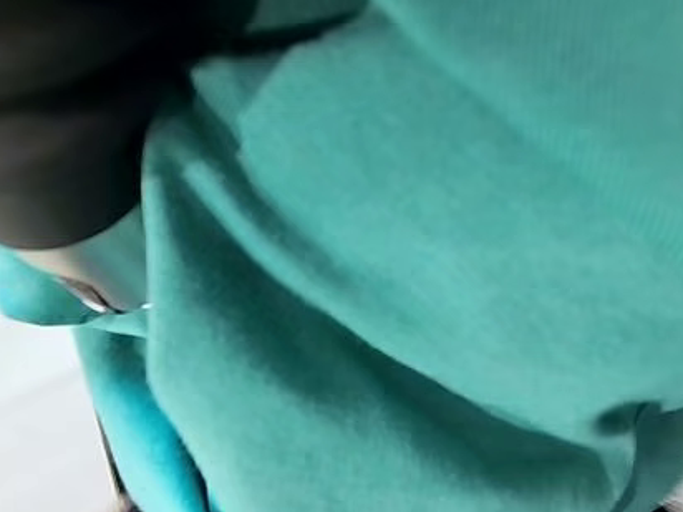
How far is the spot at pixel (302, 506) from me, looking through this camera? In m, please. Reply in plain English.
About 0.082 m.
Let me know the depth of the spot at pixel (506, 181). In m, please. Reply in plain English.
Around 0.063 m.
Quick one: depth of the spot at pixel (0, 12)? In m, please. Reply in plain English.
0.055 m from the camera.
